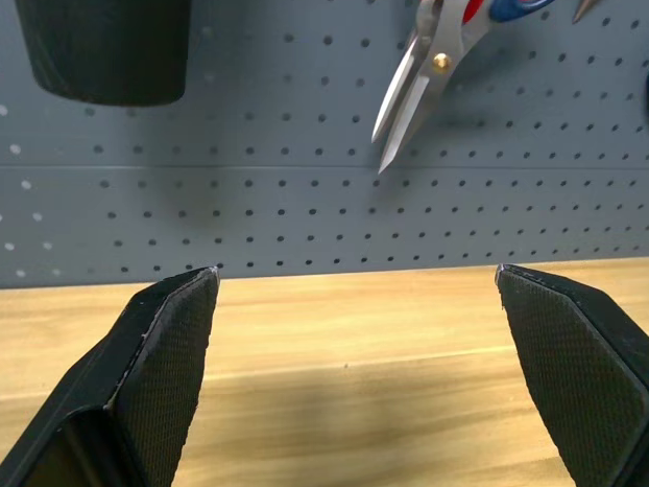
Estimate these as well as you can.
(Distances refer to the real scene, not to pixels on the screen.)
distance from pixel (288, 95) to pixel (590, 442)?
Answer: Looks like 25.5 centimeters.
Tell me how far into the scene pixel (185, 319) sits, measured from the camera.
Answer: Roughly 8.1 centimeters from the viewpoint.
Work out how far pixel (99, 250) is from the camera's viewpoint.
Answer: Pixel (99, 250) sits about 32.2 centimeters away.
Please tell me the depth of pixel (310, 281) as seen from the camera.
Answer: Its depth is about 34.7 centimeters.
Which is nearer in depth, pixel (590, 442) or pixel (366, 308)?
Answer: pixel (590, 442)
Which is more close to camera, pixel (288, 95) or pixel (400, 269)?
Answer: Pixel (288, 95), it seems.
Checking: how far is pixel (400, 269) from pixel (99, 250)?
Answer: About 25.3 centimeters apart.
